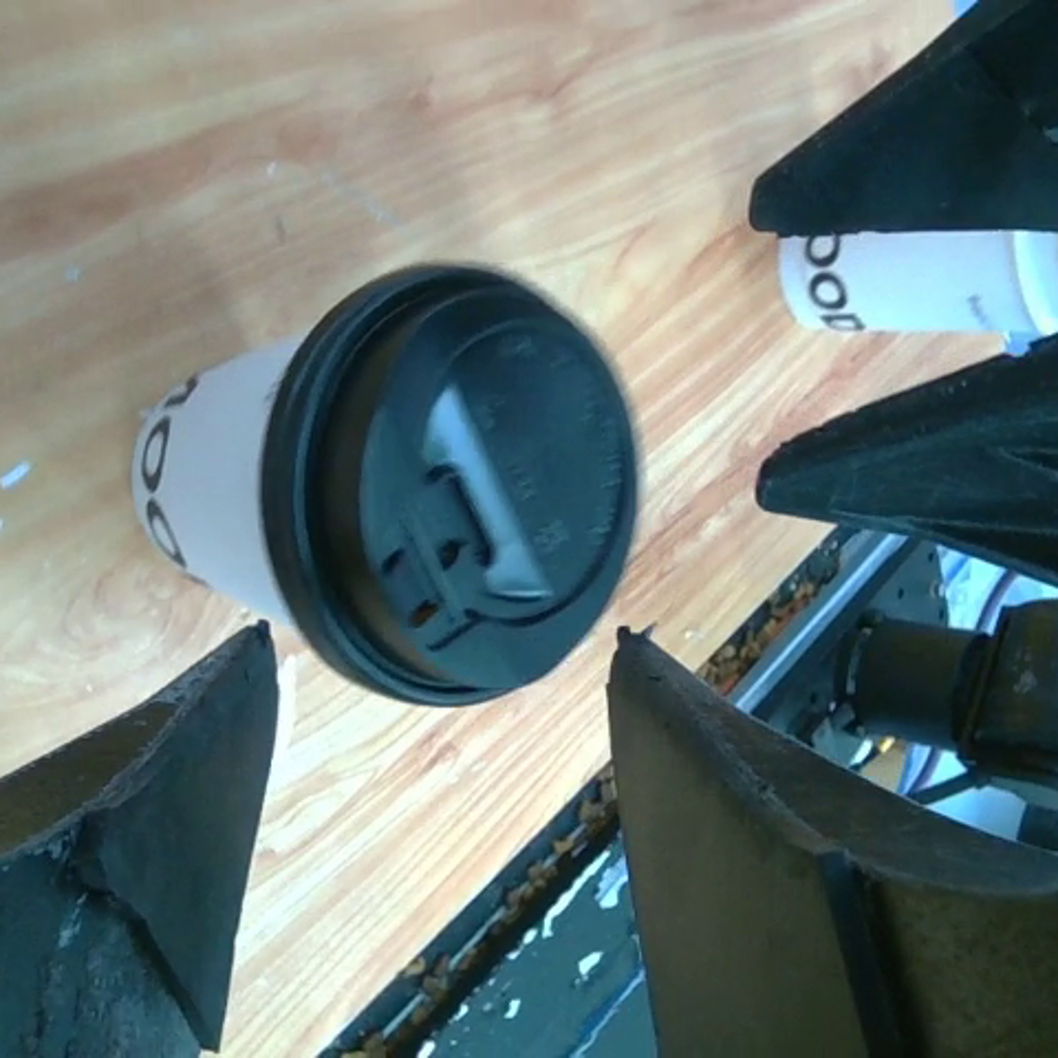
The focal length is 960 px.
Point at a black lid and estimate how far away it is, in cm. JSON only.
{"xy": [450, 439], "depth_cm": 17.9}
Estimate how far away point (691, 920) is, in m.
0.099
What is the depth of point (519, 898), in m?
0.387
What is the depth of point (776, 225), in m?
0.196
